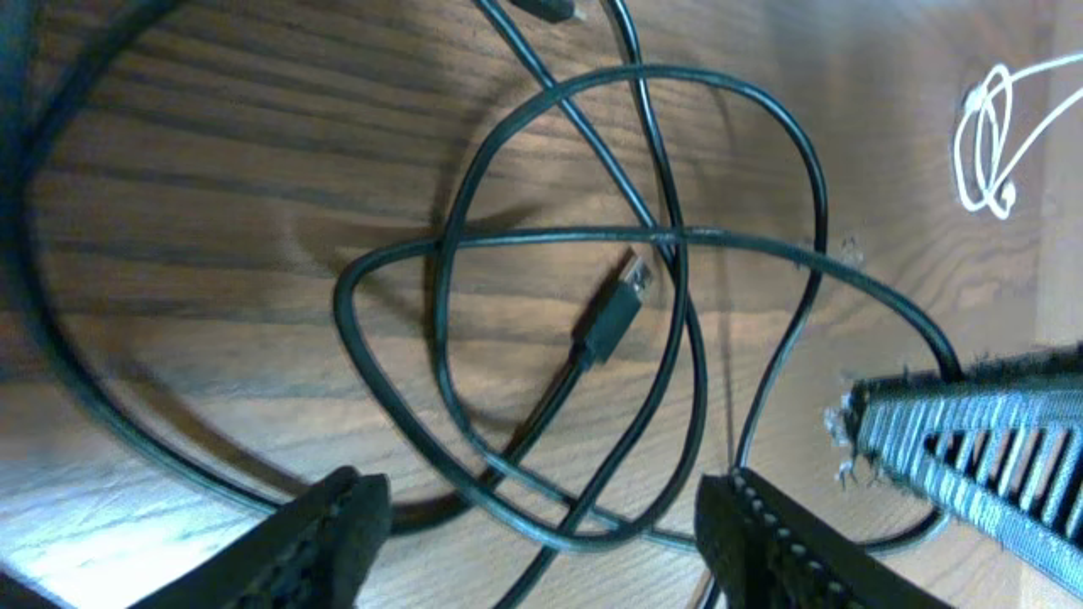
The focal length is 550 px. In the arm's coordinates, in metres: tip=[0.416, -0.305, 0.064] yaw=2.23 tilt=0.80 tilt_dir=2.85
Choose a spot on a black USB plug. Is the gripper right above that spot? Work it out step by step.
Black USB plug: at (599, 330)
Spot straight below the gripper: (378, 423)
Gap right in the image ~ 0.076 m
Gap up in the image ~ 0.022 m
Image right, in the arm's axes = (cos(yaw), sin(yaw)) = (cos(2.23), sin(2.23)) = (-0.612, 0.790)
Image up, in the arm's axes = (-sin(yaw), cos(yaw)) = (-0.790, -0.612)
Move = gap right * image right + gap up * image up = 0.076 * (-0.612, 0.790) + 0.022 * (-0.790, -0.612) = (-0.064, 0.047) m
New position = tip + move = (0.416, -0.305) + (-0.064, 0.047) = (0.352, -0.258) m
Distance to move = sqrt((-0.064)**2 + 0.047**2) = 0.079 m
Lined up (within 0.02 m)? 0.079 >= 0.02, so no
